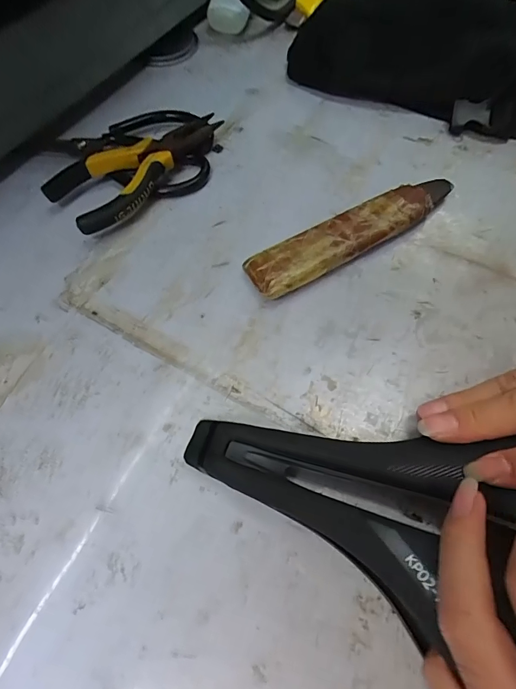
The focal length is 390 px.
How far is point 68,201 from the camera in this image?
1.117 ft

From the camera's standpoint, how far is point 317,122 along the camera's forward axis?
1.266 feet

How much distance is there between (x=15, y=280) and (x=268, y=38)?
421 millimetres

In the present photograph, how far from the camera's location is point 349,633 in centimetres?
19.8

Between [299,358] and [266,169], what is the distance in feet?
0.632

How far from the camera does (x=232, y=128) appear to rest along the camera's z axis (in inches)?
15.31

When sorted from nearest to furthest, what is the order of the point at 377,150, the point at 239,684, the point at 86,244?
the point at 239,684, the point at 86,244, the point at 377,150

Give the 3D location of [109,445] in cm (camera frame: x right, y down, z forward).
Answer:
(-9.2, 6.2, 24.1)

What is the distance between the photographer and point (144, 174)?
0.318 metres

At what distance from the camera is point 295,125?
38.6 centimetres

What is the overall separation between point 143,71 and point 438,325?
0.423m

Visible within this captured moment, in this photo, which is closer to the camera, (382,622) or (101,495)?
(382,622)

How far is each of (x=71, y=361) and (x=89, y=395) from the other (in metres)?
0.030

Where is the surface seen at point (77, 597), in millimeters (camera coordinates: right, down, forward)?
(-95, 133, 206)

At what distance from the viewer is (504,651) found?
0.127 meters

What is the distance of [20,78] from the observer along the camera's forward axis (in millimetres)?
478

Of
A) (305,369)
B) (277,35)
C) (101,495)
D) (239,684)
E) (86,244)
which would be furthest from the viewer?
(277,35)

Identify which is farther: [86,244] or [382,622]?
[86,244]

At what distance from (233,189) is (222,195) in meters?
0.012

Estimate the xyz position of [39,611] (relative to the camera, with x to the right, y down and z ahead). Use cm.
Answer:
(-11.3, 13.8, 20.3)

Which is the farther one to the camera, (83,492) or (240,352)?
(240,352)

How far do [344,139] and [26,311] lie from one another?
32.0 cm

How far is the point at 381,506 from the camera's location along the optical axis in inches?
8.83
